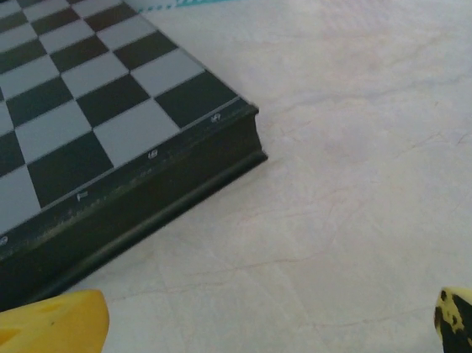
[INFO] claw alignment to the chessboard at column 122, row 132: 8.4 cm left, 1.5 cm up
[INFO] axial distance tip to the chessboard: 11.4 cm
